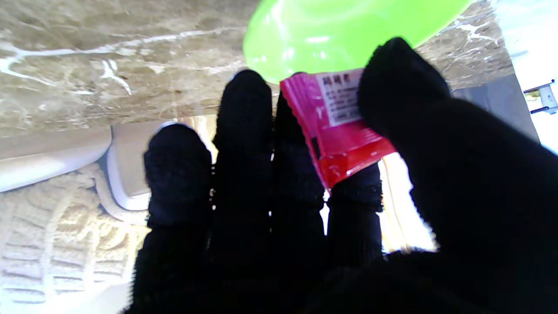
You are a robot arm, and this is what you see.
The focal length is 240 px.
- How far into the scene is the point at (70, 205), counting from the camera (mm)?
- 285 millimetres.
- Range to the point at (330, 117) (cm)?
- The point at (330, 117) sits about 8.7 centimetres away.
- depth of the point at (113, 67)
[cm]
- Estimated at 20.8 centimetres.
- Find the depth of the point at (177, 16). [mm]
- It's roughly 170 millimetres from the lens.
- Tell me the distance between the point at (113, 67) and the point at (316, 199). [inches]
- approx 8.5 inches
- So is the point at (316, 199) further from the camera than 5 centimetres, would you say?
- yes
